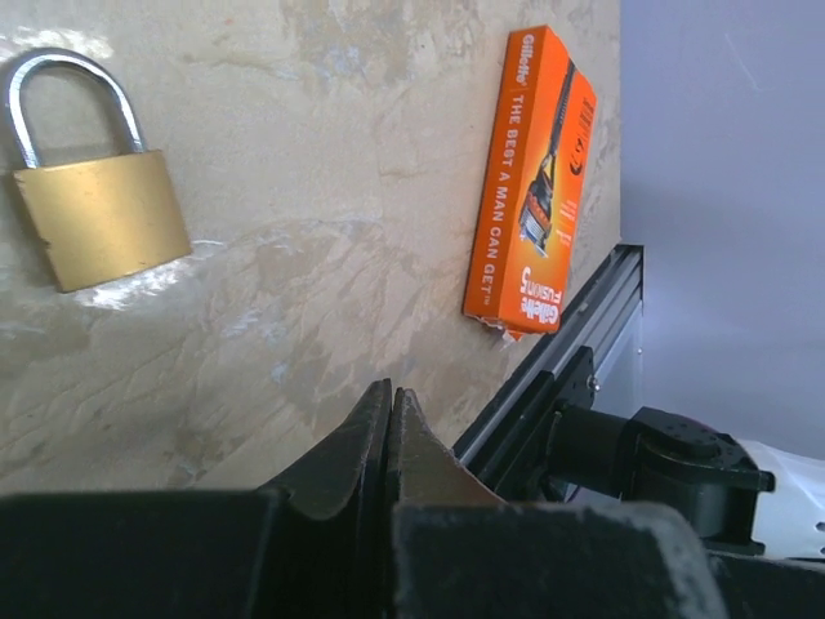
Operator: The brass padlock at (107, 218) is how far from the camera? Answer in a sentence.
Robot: From the lens, the brass padlock at (107, 218) is about 13.0 centimeters away.
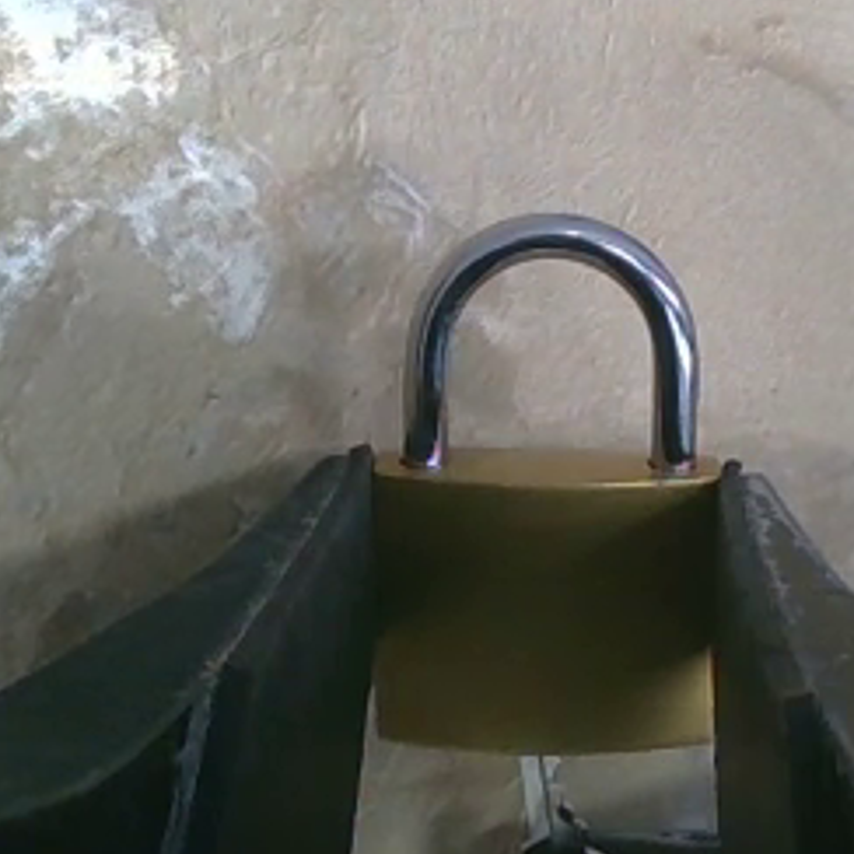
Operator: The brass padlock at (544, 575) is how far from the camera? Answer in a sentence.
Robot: From the lens, the brass padlock at (544, 575) is about 13.7 centimeters away.
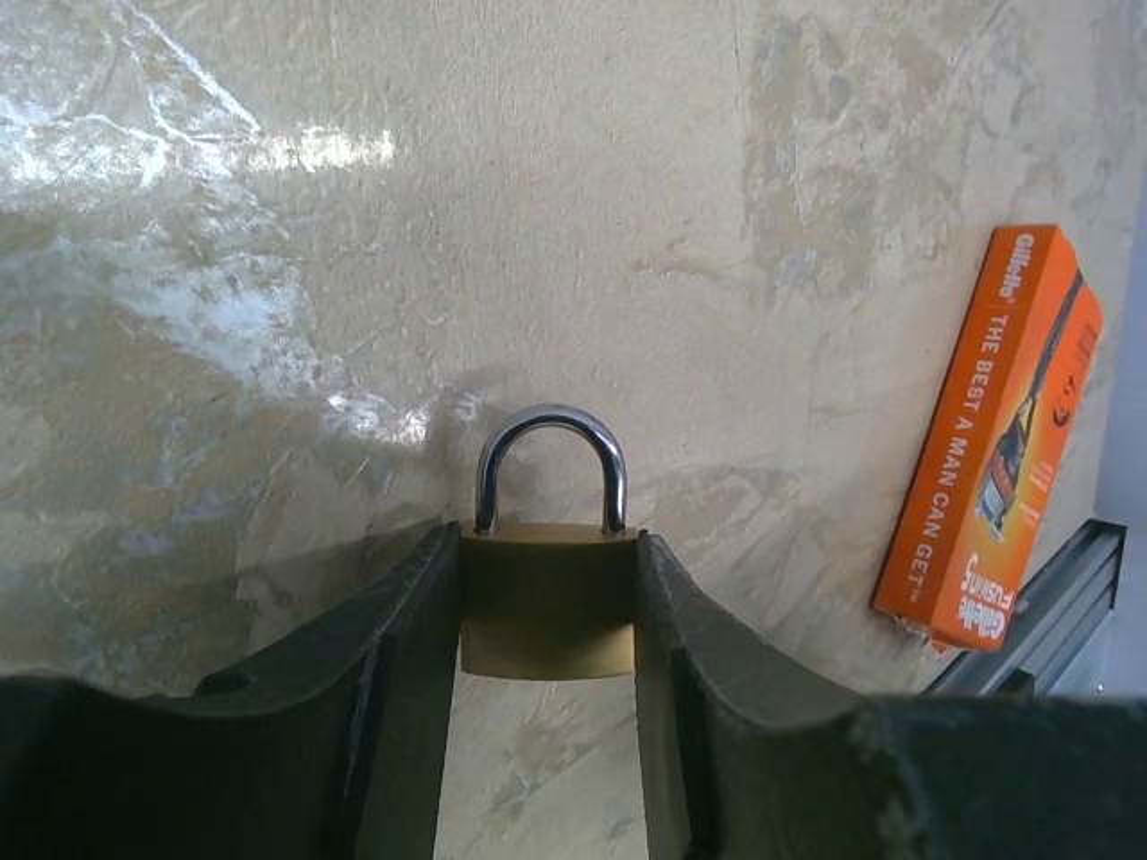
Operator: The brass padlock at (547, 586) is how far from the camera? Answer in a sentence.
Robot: From the lens, the brass padlock at (547, 586) is about 13.7 centimeters away.
